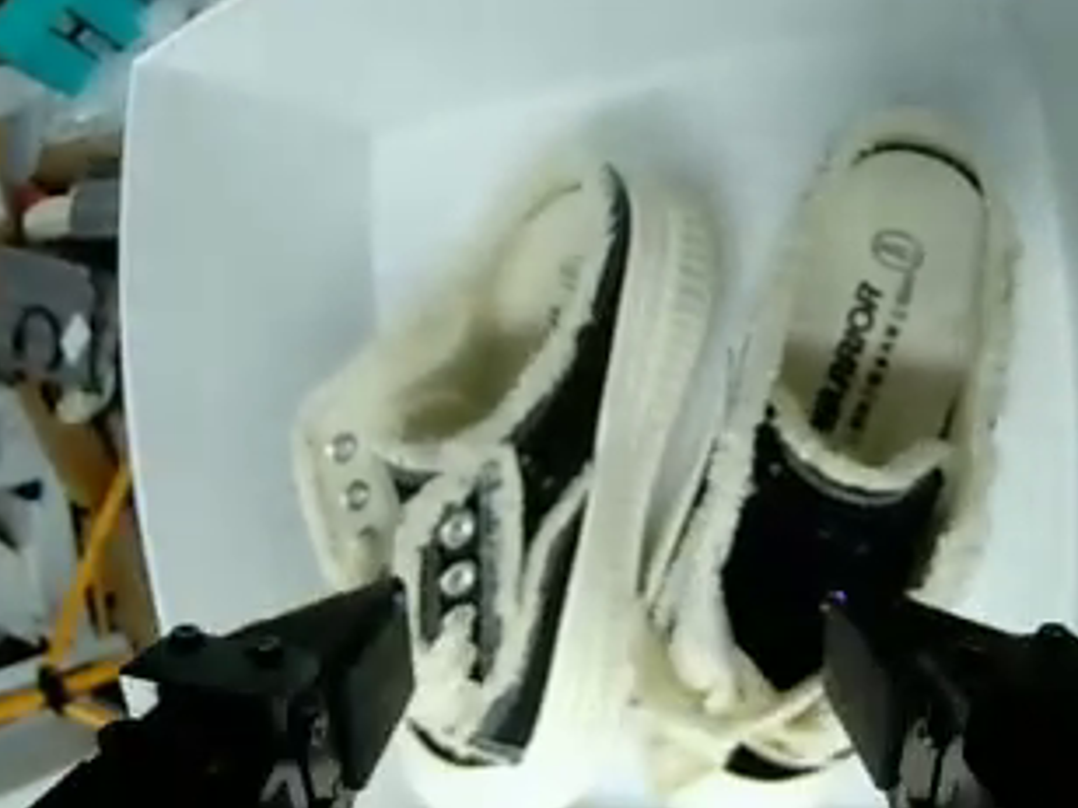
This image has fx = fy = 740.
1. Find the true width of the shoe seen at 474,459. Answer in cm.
12.3 centimetres
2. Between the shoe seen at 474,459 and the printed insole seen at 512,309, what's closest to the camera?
the shoe
